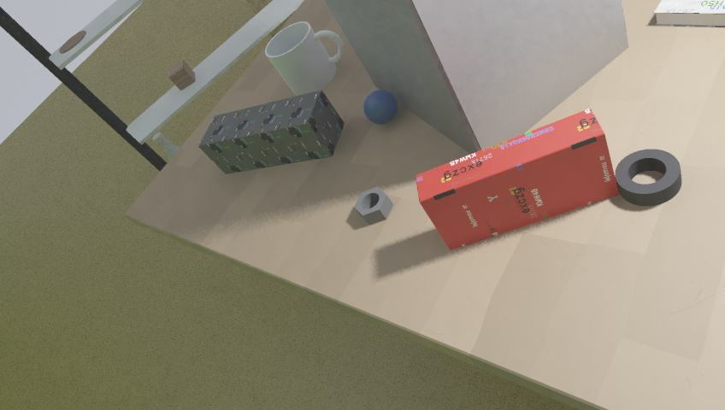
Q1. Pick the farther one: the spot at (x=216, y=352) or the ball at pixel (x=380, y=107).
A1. the spot at (x=216, y=352)

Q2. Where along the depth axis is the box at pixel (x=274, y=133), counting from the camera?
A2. about 77.3 cm

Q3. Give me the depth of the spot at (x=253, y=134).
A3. about 78.7 cm

